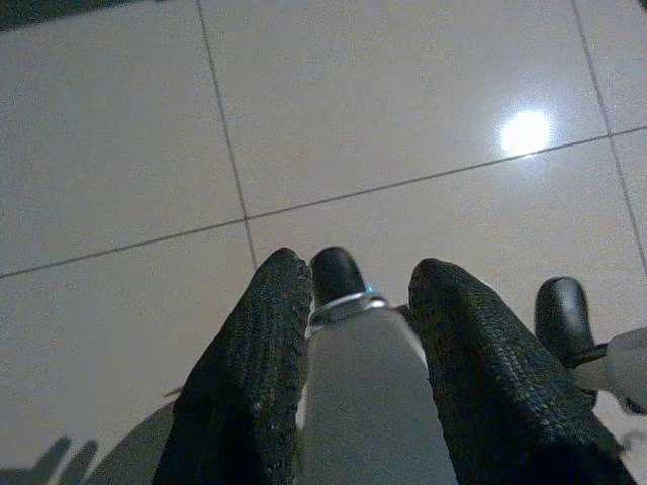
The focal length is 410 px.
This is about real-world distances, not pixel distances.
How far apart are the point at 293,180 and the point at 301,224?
0.229 feet

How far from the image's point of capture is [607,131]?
2.048 feet

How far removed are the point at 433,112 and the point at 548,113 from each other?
18.1cm

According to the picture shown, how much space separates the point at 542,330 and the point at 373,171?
338 millimetres

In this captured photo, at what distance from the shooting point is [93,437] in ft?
2.002

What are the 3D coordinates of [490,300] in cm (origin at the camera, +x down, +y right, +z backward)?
(1.0, 3.2, -7.7)

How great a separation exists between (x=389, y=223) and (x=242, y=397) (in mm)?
568

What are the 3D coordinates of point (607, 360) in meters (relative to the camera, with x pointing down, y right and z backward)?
(0.130, 0.328, -0.466)

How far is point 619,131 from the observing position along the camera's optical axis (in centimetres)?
62.4

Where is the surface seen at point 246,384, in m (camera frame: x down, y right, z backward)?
(0.021, -0.012, -0.062)

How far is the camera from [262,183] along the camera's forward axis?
628 mm

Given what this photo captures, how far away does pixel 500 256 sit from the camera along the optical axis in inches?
24.02

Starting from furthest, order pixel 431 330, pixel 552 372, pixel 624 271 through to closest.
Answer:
pixel 624 271, pixel 431 330, pixel 552 372

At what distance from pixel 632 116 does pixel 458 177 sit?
0.291 m

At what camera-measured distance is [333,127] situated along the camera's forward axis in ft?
2.059

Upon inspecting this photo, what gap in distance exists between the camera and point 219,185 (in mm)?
632

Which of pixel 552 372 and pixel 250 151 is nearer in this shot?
pixel 552 372

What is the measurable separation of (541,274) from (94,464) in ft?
2.372

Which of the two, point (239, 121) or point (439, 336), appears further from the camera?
point (239, 121)

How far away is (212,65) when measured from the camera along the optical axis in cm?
64.6

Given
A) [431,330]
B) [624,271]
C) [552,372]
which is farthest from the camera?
[624,271]

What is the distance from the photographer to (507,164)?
62.1 cm
